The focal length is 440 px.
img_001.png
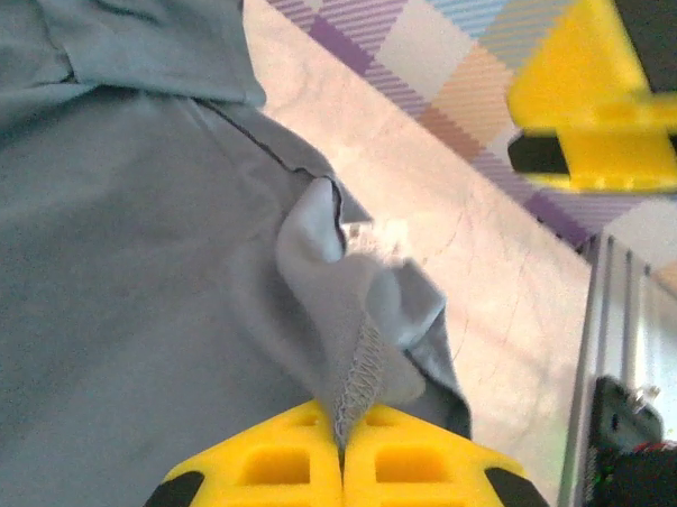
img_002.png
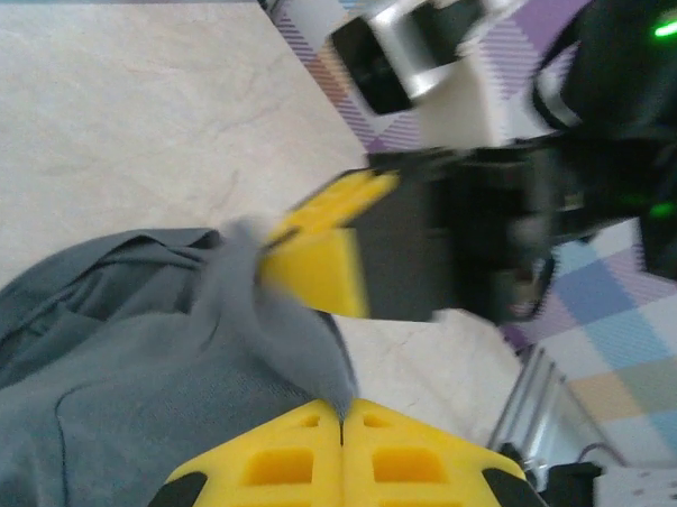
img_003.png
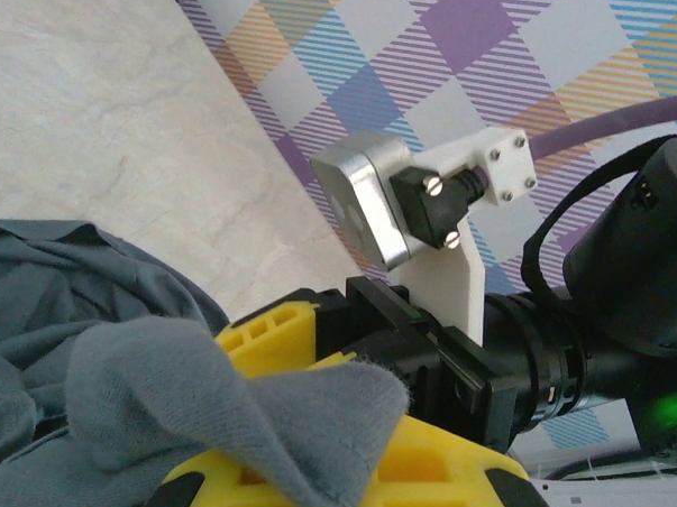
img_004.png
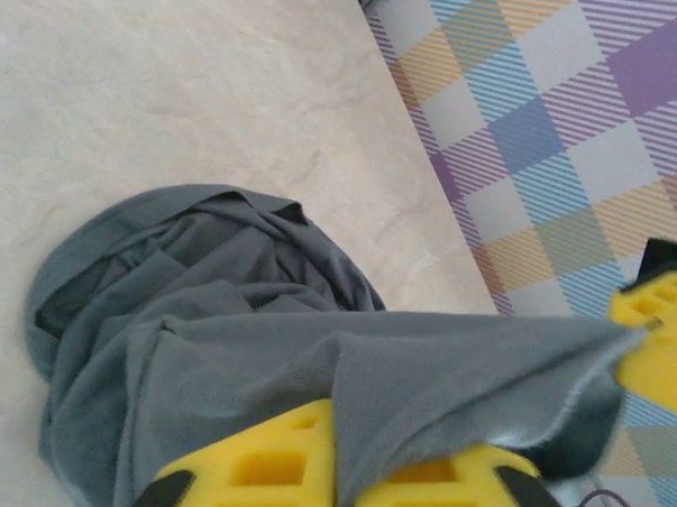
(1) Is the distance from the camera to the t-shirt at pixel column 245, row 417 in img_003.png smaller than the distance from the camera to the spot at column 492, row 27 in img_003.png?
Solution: Yes
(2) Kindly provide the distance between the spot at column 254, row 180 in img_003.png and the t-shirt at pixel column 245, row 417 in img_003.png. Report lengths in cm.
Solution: Around 54.0 cm
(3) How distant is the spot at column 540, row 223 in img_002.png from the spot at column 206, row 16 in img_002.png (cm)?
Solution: Around 59.5 cm
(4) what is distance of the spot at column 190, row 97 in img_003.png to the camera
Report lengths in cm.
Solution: Around 56.3 cm
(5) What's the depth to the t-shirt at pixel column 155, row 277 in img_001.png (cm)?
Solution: Around 26.8 cm
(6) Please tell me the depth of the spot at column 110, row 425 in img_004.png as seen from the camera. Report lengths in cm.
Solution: Around 23.7 cm
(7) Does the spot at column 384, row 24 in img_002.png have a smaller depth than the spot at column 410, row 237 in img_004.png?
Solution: Yes
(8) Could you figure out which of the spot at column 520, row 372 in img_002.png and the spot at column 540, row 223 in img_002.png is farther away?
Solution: The spot at column 520, row 372 in img_002.png
